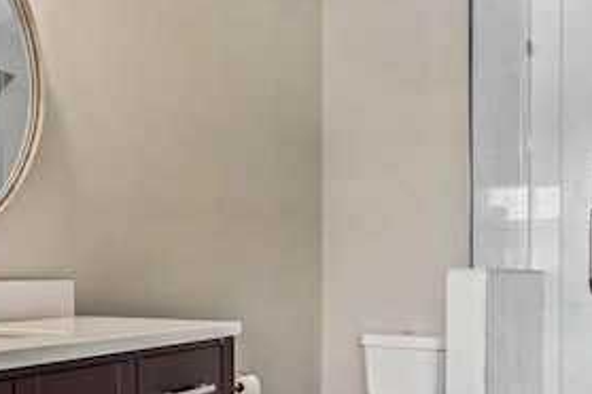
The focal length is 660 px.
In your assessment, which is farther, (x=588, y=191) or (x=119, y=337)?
(x=588, y=191)

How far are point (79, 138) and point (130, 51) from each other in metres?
0.38

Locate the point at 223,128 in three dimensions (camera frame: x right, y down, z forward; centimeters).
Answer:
(-28, -25, 254)

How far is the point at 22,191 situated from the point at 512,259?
1.62 meters

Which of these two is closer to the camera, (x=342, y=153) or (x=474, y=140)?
(x=474, y=140)

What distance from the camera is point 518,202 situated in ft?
8.21

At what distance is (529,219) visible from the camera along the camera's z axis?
2.61m

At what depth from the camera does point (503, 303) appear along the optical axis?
211 centimetres

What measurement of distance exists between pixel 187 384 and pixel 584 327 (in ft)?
5.80

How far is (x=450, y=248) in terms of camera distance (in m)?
2.94

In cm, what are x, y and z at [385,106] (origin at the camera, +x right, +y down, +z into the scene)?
(40, -40, 317)

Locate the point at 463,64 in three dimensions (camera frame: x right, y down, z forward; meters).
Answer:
(0.72, -0.56, 3.02)

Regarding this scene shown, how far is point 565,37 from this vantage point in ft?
9.04

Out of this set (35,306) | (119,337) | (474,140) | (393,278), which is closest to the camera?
(119,337)

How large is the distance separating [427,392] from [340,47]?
1.68 m

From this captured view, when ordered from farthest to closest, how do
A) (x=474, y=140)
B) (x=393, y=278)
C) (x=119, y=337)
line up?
(x=393, y=278) → (x=474, y=140) → (x=119, y=337)

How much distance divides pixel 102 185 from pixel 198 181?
483 millimetres

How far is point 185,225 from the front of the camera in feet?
7.50

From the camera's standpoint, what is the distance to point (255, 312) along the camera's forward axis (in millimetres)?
2636

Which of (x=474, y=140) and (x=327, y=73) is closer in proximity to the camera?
(x=474, y=140)

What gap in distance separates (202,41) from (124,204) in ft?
2.50

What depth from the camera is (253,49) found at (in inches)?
110

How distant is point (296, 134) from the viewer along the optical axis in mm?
3059
